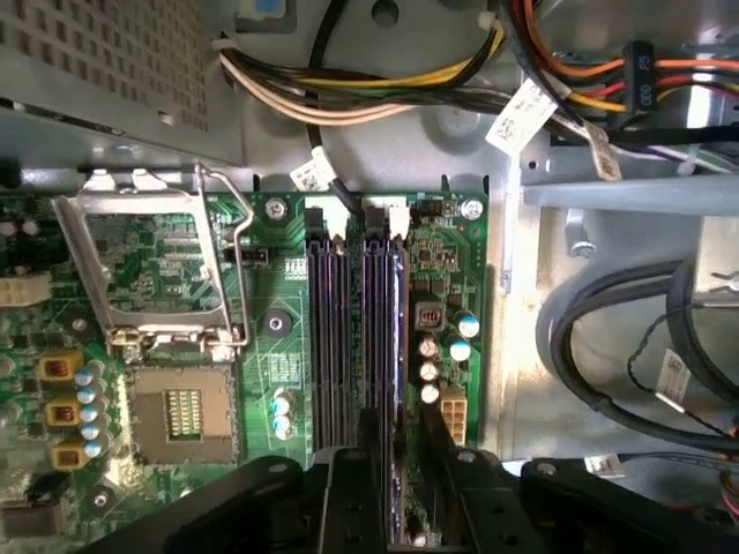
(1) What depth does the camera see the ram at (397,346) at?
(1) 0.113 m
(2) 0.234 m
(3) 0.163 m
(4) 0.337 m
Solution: (3)
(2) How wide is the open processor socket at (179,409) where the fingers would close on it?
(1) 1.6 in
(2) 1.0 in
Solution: (1)
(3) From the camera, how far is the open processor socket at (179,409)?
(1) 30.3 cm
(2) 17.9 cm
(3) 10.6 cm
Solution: (2)
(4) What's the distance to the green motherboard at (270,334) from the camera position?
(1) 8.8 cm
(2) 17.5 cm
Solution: (2)
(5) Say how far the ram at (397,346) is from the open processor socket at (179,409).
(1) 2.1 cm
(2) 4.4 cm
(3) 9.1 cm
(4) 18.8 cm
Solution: (3)
